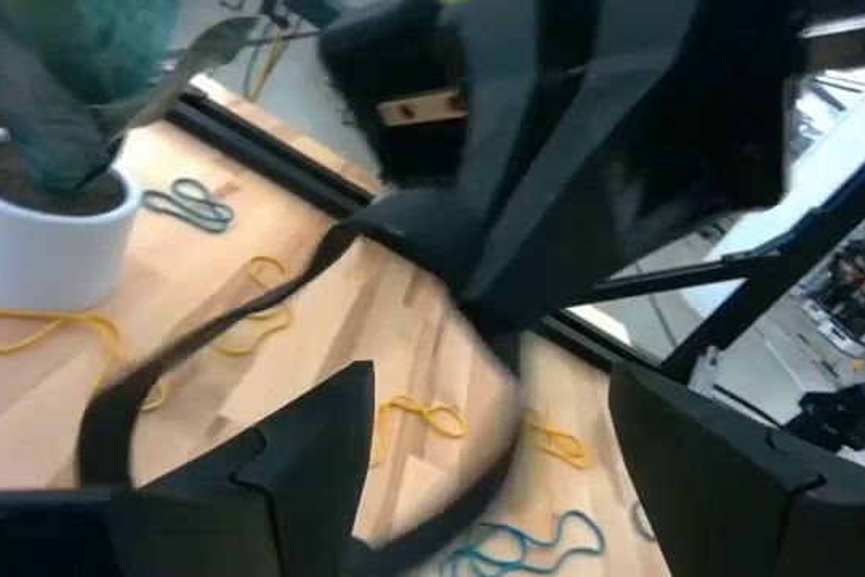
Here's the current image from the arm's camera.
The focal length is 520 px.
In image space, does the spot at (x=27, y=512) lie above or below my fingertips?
below
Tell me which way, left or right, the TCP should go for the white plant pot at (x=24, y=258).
left
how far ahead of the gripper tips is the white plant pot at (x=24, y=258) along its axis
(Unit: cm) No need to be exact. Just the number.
18
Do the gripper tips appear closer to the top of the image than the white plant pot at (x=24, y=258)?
no
